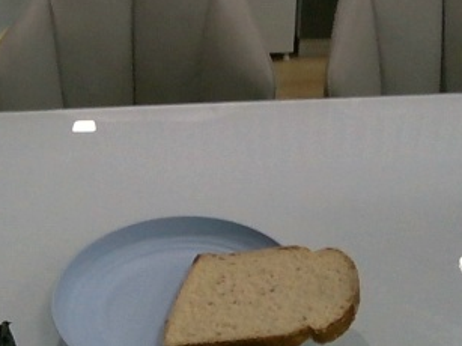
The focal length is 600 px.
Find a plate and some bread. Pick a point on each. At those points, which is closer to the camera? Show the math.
Plate: at (116, 289), depth ≈ 50.4 cm
Bread: at (256, 303), depth ≈ 43.3 cm
Comparison: 43.3 < 50.4
Closer to the camera: bread
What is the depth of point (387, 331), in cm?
45.5
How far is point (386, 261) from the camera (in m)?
0.532
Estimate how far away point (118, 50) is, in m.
1.029
